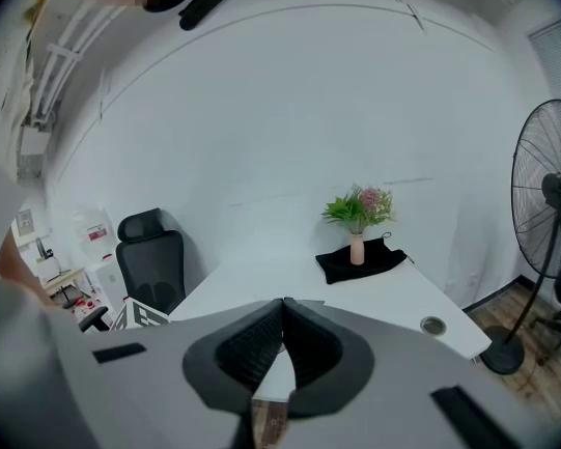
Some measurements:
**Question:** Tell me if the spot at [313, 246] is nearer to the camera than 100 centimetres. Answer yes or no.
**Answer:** yes

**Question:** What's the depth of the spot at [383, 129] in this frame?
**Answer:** about 54.2 centimetres

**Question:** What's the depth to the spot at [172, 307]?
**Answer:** about 55.4 centimetres

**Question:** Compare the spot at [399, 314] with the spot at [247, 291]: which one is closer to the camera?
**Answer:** the spot at [399, 314]

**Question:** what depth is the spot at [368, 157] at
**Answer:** about 58.6 centimetres

